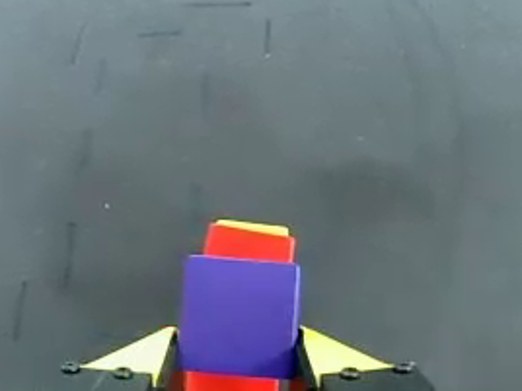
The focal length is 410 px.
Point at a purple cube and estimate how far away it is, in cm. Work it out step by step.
Pixel: (240, 304)
Endpoints: (182, 312), (297, 322)
Apparent size = sqrt((297 - 182)^2 + (322 - 312)^2) = 115 px
Actual size: about 2.9 cm
Depth = focal length * actual size / apparent size = 410 * 2.9 / 115 = 10.3 cm
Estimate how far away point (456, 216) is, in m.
0.259
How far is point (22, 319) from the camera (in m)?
0.242
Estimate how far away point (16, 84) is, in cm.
31.3
